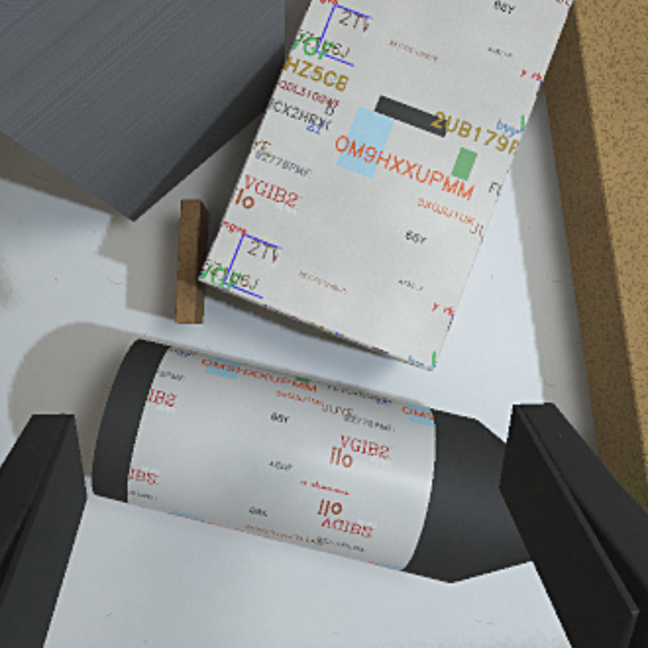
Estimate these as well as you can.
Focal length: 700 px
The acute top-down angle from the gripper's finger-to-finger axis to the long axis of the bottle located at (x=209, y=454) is 14 degrees.
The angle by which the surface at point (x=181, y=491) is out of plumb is 58 degrees.
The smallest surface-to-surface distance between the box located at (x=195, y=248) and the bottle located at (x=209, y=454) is 1.0 centimetres.
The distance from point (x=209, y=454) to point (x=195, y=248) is 9.0 centimetres.
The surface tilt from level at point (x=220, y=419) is 23 degrees.
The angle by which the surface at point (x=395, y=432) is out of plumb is 46 degrees.
